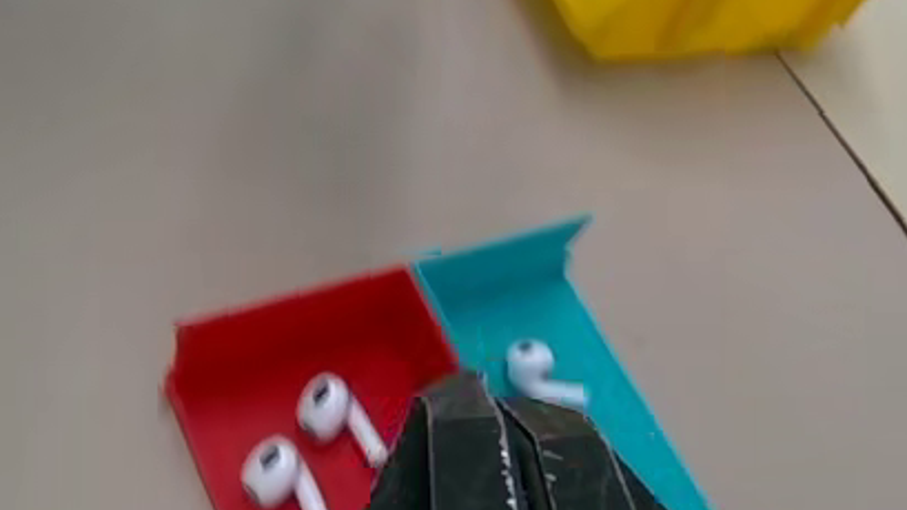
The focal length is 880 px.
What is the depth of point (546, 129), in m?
0.359
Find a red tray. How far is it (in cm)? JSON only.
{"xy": [369, 329], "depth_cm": 27.8}
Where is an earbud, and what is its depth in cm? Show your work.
Pixel: (276, 477)
Edge pixels: (265, 509), (314, 479)
Apparent size = sqrt((314 - 265)^2 + (509 - 479)^2) = 57 px
Real size: about 1.6 cm
Depth = focal length * real size / apparent size = 880 * 1.6 / 57 = 24.7 cm
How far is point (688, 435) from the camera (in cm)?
30.0
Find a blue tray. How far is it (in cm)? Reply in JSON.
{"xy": [497, 293], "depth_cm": 30.7}
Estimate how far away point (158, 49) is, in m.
0.324
